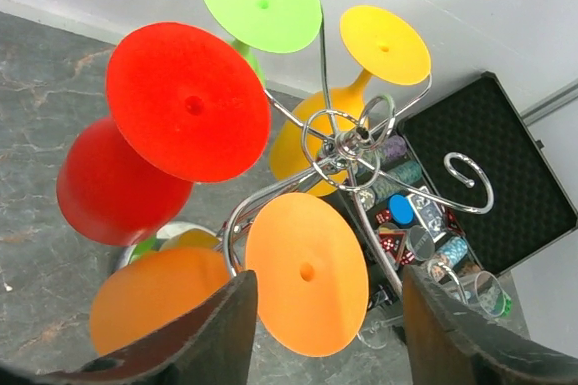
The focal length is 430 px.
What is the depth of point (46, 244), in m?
0.436
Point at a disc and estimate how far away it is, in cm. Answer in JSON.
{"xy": [188, 104], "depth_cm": 19.9}
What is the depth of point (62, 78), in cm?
50.7
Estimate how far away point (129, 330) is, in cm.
25.7
